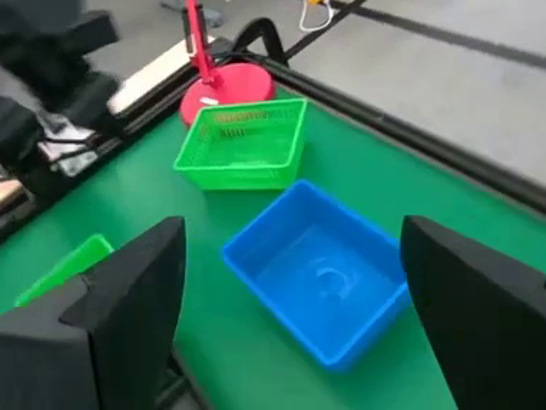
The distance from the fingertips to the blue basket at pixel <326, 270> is 36.7 cm.
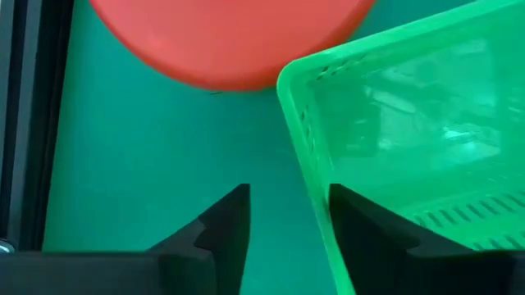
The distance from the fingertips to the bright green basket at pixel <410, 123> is 8.4 cm.
